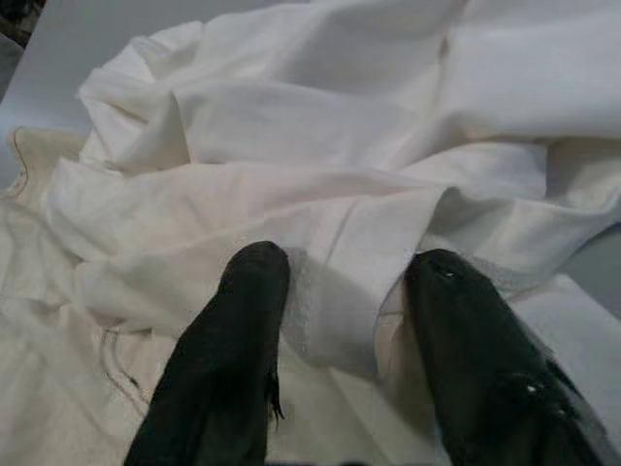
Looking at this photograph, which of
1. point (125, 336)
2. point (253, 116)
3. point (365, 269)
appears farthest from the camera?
point (125, 336)

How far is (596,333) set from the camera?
3.59 inches

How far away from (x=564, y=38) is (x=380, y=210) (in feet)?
0.259

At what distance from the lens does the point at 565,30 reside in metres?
0.115

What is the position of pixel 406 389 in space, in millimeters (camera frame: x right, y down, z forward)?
(22, 36, 94)

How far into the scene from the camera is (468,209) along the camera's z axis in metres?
0.101

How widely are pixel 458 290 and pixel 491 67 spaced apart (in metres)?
0.075

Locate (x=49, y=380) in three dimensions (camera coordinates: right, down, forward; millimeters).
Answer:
(-141, 76, 208)

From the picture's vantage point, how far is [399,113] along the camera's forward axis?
0.438ft

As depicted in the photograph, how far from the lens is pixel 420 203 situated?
0.093 metres

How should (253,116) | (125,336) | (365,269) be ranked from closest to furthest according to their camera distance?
(365,269) → (253,116) → (125,336)

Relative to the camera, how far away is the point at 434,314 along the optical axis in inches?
3.03

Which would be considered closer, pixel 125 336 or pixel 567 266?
pixel 567 266

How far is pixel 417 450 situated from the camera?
0.307 ft

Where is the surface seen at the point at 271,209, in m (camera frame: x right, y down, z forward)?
(-0.012, -0.008, 0.116)

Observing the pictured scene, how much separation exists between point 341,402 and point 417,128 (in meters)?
0.087

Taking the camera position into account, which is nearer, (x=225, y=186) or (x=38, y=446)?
(x=225, y=186)

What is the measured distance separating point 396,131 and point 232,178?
5.6 centimetres

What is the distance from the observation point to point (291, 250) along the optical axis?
106 millimetres

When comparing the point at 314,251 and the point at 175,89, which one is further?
the point at 175,89

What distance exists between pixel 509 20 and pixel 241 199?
0.330 ft

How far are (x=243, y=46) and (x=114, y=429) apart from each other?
18.0 cm

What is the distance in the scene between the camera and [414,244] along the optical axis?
0.092m
